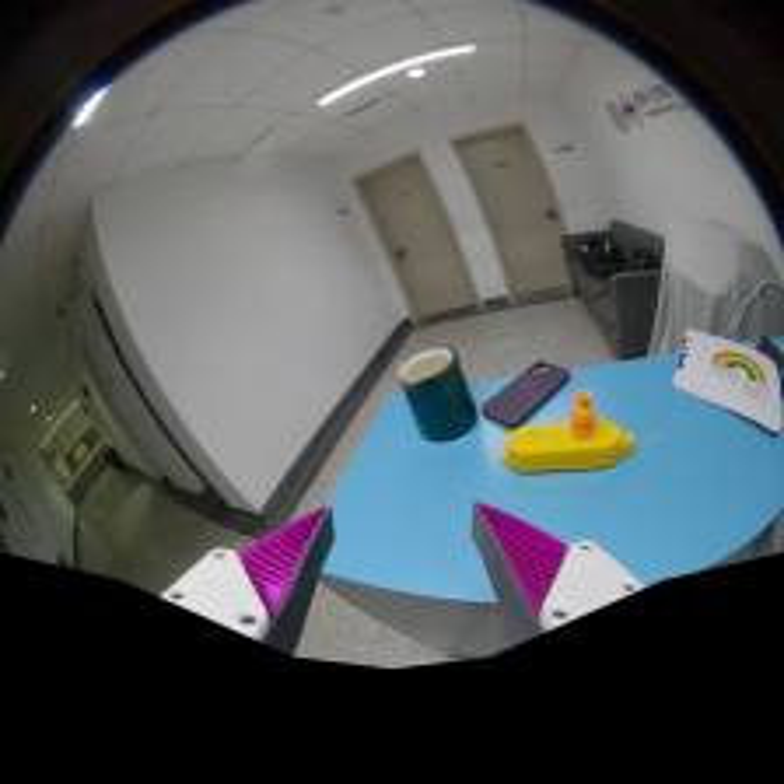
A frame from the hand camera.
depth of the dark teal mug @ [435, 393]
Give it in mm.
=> 428 millimetres
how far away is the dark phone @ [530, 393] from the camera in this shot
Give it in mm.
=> 458 millimetres
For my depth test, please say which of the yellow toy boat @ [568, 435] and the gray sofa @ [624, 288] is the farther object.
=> the gray sofa
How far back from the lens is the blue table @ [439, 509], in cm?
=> 36.6 centimetres
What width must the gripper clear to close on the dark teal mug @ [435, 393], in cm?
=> 8.8 centimetres
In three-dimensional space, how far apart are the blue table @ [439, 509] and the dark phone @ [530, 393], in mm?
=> 237 millimetres
